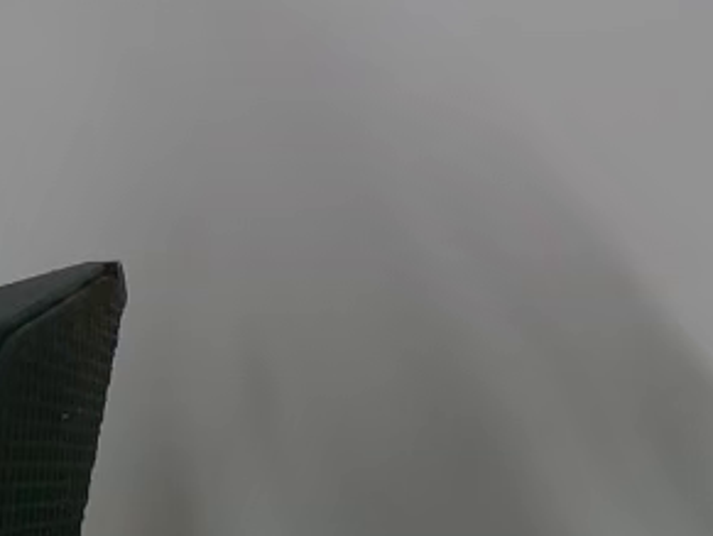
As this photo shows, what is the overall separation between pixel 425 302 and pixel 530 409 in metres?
0.028

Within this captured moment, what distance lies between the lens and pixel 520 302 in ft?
0.587

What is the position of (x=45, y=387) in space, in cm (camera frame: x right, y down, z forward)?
(-2.6, 1.0, 8.0)

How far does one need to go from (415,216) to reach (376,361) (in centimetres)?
3.3

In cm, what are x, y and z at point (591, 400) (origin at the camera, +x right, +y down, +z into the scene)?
(4.0, 2.2, 16.6)

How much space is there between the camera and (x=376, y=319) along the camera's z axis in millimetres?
177

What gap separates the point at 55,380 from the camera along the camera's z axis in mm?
83

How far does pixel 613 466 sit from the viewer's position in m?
0.159

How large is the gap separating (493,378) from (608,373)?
2.0 cm

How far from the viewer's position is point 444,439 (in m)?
0.163

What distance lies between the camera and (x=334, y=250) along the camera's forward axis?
186 millimetres

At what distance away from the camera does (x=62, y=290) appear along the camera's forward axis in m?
0.089

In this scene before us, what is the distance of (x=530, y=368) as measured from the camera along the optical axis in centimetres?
17.1

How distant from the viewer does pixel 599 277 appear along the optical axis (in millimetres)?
182

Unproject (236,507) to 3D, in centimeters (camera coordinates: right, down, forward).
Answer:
(-1.9, 3.8, 15.6)
